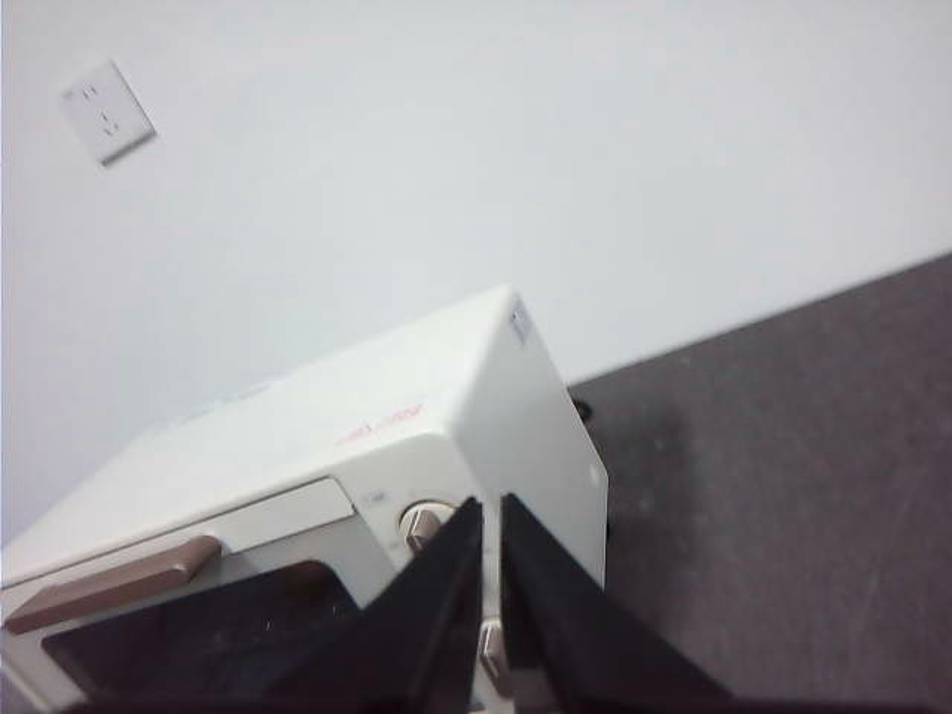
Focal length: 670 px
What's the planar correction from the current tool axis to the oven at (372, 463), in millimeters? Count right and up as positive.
(-53, -84)
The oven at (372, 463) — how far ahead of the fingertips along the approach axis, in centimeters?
16.2
